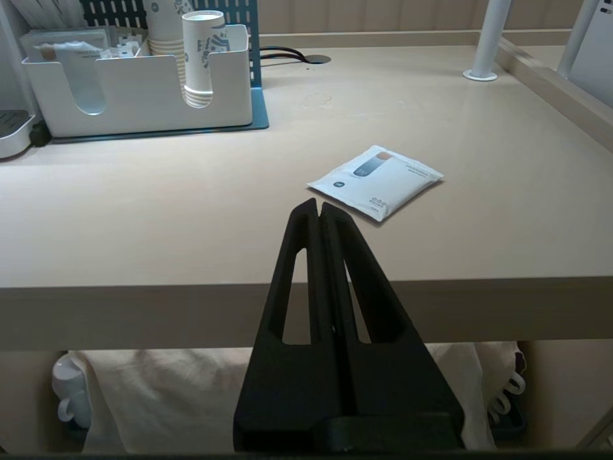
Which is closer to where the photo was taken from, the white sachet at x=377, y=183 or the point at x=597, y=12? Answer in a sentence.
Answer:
The white sachet at x=377, y=183 is closer.
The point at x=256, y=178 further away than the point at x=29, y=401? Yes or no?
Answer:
No
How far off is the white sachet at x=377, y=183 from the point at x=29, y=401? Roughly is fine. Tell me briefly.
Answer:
roughly 0.60 meters
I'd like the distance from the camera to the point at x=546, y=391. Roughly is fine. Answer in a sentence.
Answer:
The point at x=546, y=391 sits about 0.68 meters away.
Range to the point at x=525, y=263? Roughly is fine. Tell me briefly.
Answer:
About 0.39 meters from the camera.
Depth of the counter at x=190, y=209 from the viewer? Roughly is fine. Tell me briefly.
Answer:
Roughly 0.45 meters from the viewpoint.
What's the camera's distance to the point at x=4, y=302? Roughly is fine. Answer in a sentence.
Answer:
I'd estimate 0.37 meters.
